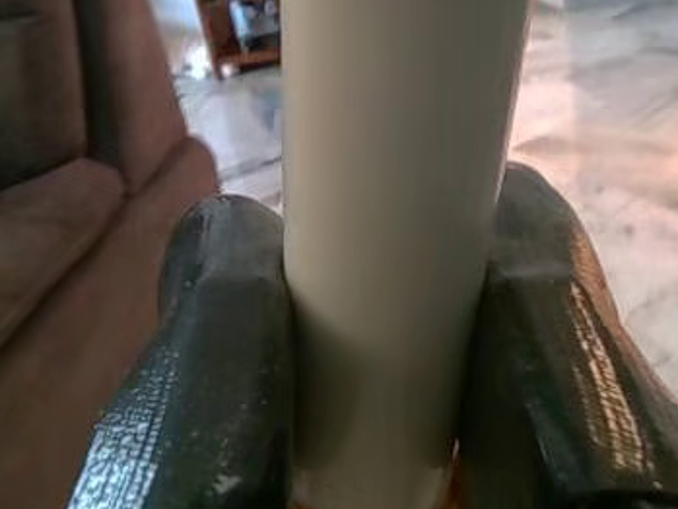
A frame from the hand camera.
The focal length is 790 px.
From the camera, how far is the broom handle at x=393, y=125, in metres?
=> 0.065 metres
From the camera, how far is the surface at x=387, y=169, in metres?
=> 0.067 metres
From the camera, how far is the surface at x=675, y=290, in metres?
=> 1.321 metres
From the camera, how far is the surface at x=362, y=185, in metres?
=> 0.068 metres
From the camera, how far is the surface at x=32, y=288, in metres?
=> 0.827 metres
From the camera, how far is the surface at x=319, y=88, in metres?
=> 0.066 metres
